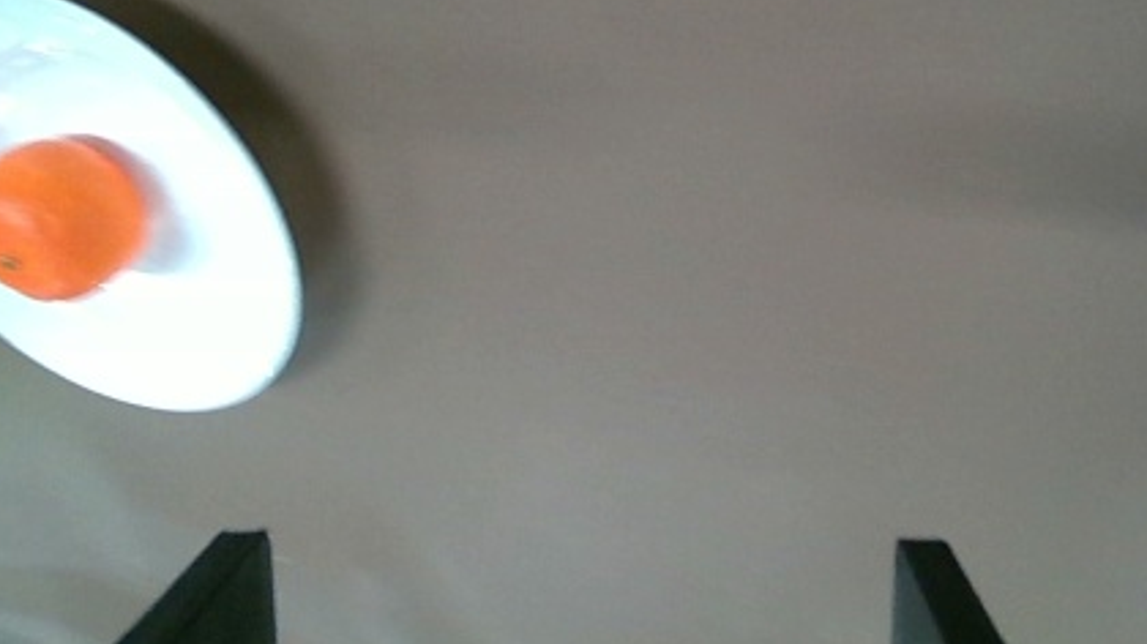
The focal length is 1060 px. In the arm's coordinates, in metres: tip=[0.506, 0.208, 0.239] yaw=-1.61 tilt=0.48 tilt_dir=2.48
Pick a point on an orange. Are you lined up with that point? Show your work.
Orange: pixel (58, 214)
Spot straight below the gripper: (825, 30)
Error right in the image ≈ -0.317 m
Error up in the image ≈ -0.098 m
Image right, in the arm's axes = (cos(yaw), sin(yaw)) = (cos(-1.61), sin(-1.61)) = (-0.039, -0.999)
Image up, in the arm's axes = (-sin(yaw), cos(yaw)) = (0.999, -0.039)
Move = error right × image right + error up × image up = -0.317 × (-0.039, -0.999) + (-0.098) × (0.999, -0.039) = (-0.086, 0.321) m
Target = tip + move = (0.506, 0.208) + (-0.086, 0.321) = (0.420, 0.529) m
Length of the move = √((-0.086)² + 0.321²) = 0.332 m
Lined up (within 0.02 m)? 0.332 ≥ 0.02, so no
